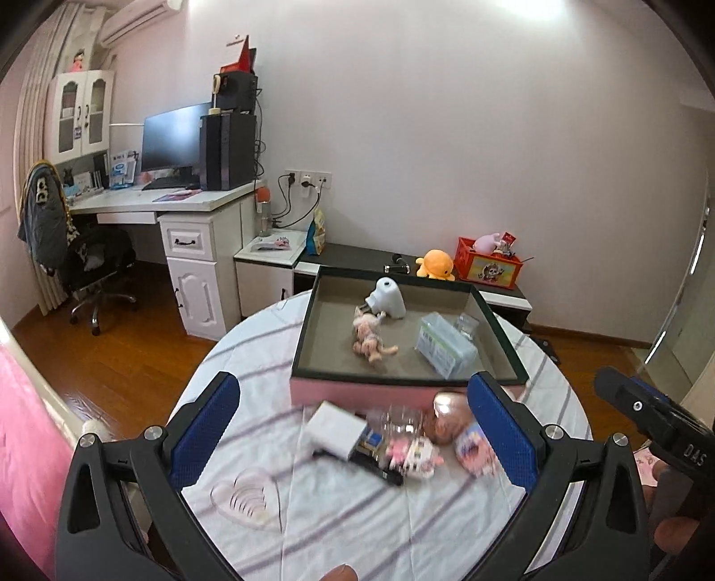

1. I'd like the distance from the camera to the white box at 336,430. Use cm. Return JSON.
{"estimate_cm": 23.1}
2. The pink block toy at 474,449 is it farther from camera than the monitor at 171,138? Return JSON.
{"estimate": false}
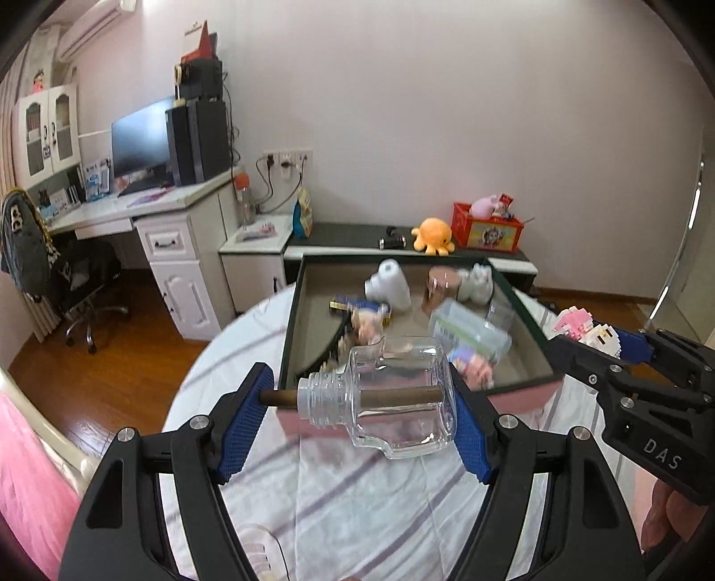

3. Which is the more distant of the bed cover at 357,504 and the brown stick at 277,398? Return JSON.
{"estimate": "bed cover"}
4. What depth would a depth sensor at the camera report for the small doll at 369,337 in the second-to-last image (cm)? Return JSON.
{"estimate_cm": 34.1}
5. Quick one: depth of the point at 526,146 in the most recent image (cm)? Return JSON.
{"estimate_cm": 107.2}
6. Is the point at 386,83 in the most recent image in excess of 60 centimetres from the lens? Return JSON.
{"estimate": true}
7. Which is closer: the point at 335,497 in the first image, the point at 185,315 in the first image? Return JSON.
{"estimate": "point at 335,497 in the first image"}
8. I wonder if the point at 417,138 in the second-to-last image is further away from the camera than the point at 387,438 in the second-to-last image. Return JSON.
{"estimate": true}
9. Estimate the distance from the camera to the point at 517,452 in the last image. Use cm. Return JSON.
{"estimate_cm": 5.7}
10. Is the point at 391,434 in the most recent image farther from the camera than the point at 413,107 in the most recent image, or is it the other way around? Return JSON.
{"estimate": "point at 413,107 in the most recent image"}
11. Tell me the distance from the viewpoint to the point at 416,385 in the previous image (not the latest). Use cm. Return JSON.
{"estimate_cm": 26.8}
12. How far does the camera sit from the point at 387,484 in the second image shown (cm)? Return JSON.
{"estimate_cm": 18.6}
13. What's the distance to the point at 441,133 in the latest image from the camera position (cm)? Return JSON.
{"estimate_cm": 110.3}
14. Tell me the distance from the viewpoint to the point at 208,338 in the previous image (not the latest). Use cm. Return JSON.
{"estimate_cm": 128.4}
